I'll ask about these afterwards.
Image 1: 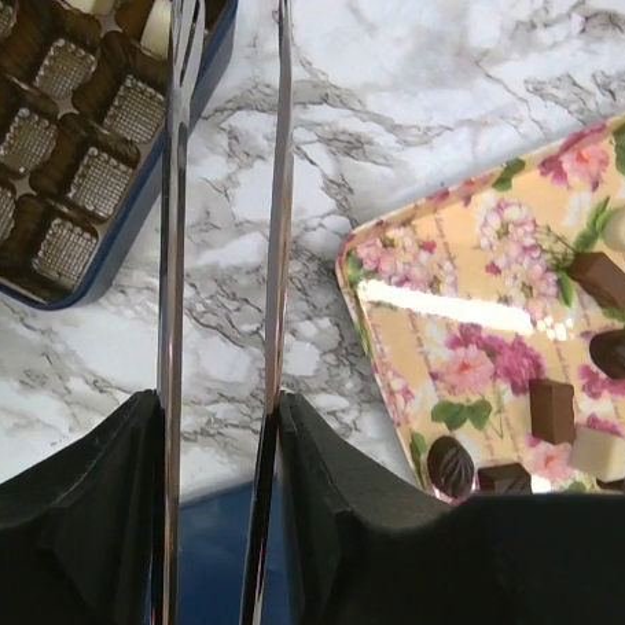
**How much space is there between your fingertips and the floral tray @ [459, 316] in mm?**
About 219 mm

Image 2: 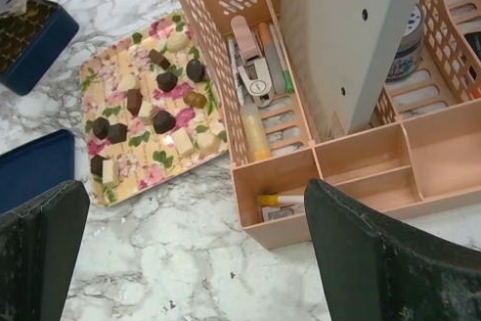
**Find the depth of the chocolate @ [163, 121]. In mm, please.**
About 537 mm

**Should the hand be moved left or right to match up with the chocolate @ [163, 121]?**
Left

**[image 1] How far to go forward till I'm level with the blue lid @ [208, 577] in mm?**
About 16 mm

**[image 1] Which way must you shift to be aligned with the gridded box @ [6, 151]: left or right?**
Left

